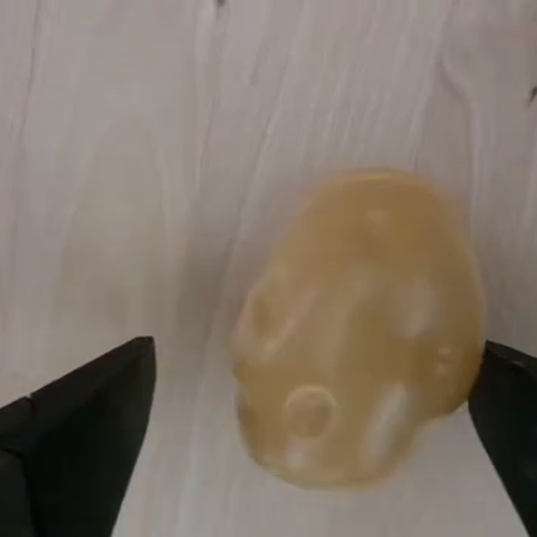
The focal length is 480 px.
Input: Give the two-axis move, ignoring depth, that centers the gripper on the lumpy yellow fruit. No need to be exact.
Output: 8 mm to the right, 16 mm up
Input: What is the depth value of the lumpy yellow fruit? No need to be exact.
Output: 83 mm
